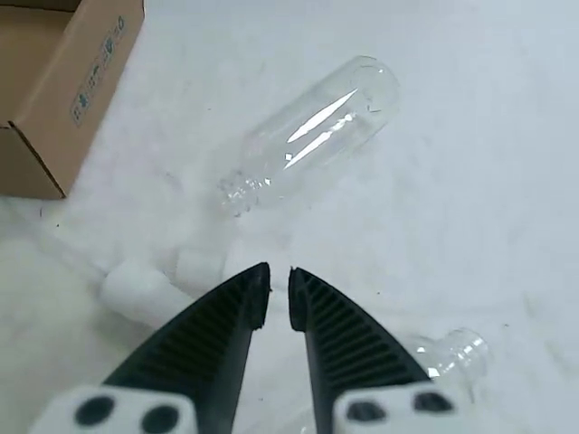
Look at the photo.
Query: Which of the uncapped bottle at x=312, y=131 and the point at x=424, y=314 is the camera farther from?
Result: the uncapped bottle at x=312, y=131
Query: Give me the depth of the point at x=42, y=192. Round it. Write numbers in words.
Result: nineteen centimetres
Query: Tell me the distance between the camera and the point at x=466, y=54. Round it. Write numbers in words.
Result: twenty-nine centimetres
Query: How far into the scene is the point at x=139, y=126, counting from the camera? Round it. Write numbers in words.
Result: twenty-three centimetres
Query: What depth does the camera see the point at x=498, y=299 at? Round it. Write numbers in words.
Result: twenty centimetres
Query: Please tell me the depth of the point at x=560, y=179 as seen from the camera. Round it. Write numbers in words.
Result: twenty-four centimetres
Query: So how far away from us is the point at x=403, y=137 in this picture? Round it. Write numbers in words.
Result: twenty-five centimetres
